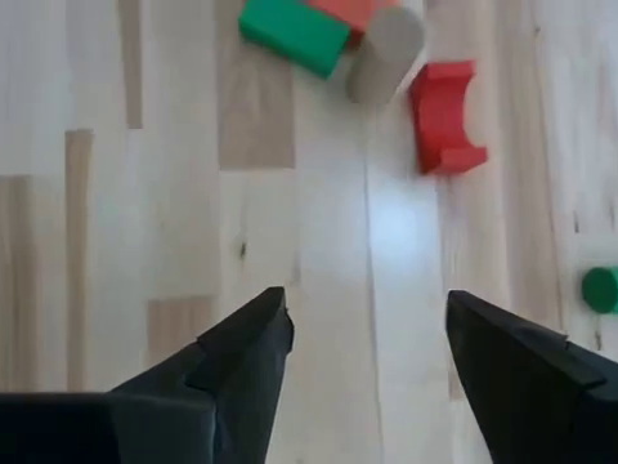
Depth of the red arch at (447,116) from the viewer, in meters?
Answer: 0.252 meters
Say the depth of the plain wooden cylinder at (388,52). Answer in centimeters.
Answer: 20.2 centimeters
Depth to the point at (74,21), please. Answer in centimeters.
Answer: 25.5 centimeters
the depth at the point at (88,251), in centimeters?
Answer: 24.5 centimeters
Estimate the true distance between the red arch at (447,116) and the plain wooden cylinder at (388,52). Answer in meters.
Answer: 0.071 meters
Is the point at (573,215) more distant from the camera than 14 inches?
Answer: Nope
